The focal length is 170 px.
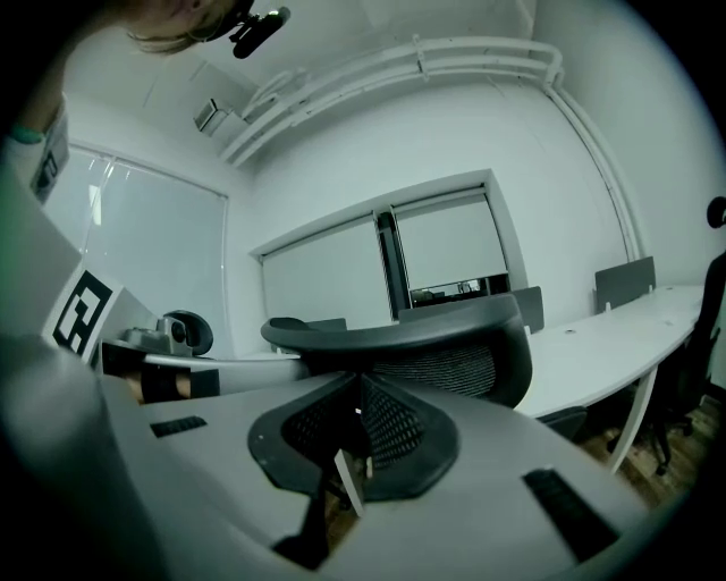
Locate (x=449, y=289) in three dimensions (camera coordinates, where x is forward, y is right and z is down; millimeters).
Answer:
(1055, 566, 8)

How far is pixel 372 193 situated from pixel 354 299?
74.7 centimetres

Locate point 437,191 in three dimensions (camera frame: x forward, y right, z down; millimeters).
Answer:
(1021, 502, -663)

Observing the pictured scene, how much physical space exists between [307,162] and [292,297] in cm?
122.5

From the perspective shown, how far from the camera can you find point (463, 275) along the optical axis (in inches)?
40.31

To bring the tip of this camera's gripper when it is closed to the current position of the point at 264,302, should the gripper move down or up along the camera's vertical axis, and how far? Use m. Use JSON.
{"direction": "down", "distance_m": 0.086}

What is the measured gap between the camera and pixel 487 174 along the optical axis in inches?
32.67

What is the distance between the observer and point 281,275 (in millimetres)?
1518

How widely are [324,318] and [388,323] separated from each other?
1.675ft

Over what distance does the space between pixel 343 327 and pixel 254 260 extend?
123.3 centimetres

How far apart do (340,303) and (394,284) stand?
0.423m

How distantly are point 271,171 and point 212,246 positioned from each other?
97.5 cm

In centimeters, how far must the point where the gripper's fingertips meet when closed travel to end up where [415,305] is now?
109.0

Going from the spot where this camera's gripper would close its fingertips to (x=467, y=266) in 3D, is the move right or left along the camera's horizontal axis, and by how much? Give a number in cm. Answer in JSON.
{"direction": "right", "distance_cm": 68.8}

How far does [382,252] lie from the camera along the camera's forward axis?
1222mm

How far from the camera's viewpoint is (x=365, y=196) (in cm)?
107.6

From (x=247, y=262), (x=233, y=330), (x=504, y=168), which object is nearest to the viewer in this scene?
(x=504, y=168)

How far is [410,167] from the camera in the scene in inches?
38.10

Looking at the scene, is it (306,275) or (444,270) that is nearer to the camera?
(444,270)

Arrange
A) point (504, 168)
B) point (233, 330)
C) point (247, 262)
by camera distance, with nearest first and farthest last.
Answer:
point (504, 168)
point (233, 330)
point (247, 262)

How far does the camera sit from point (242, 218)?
1475mm

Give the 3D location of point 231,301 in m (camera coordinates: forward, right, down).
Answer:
(1.310, -1.171, 0.112)

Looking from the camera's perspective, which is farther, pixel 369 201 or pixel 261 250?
pixel 261 250

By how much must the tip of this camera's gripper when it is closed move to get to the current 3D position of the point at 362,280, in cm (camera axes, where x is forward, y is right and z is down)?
(112.1, 0.0, -11.0)

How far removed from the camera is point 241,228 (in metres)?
1.463

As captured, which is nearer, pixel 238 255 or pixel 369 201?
pixel 369 201

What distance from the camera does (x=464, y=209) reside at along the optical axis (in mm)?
1015
